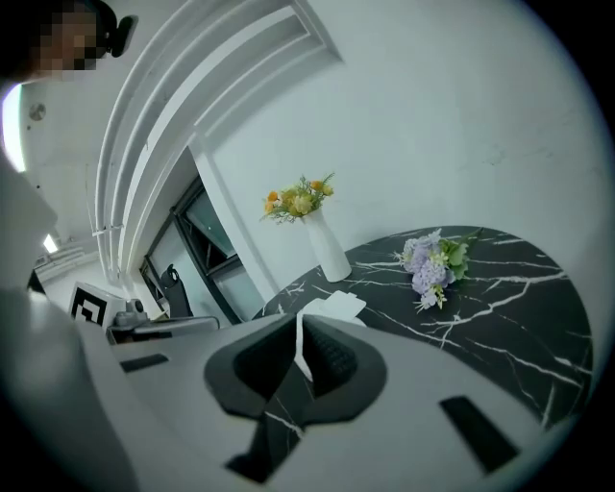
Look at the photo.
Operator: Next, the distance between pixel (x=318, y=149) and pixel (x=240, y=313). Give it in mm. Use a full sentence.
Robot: The distance from pixel (x=318, y=149) to pixel (x=240, y=313) is 1806 mm.
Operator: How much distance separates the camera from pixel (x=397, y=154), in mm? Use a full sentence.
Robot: In camera coordinates, pixel (x=397, y=154) has a depth of 508 mm.
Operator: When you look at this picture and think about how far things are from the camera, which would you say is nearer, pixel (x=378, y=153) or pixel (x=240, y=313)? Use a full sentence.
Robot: Between pixel (x=378, y=153) and pixel (x=240, y=313), the one that comes first in depth is pixel (x=378, y=153).
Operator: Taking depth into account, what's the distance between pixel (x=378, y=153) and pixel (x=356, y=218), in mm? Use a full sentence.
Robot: As the crow flies, pixel (x=378, y=153) to pixel (x=356, y=218) is 316 mm.
